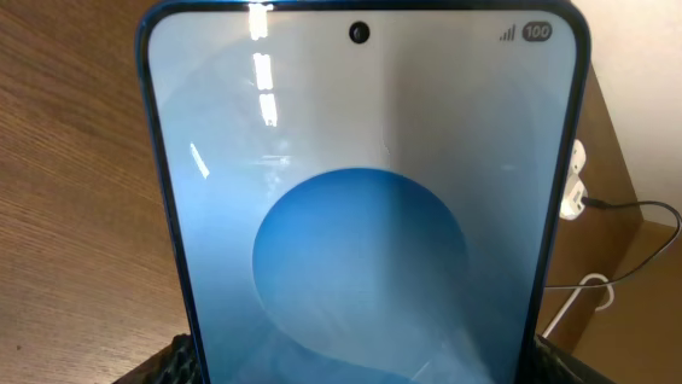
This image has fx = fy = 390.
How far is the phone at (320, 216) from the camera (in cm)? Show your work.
True size ≈ 7.5 cm
Edges: (168, 216), (557, 216)
Size in the image = 557 - 168 = 389 px
Depth = focal length × true size / size in the image = 390 × 7.5 / 389 = 7.5 cm
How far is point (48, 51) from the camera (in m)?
0.213
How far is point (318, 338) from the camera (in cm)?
8.8
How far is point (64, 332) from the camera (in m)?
0.256
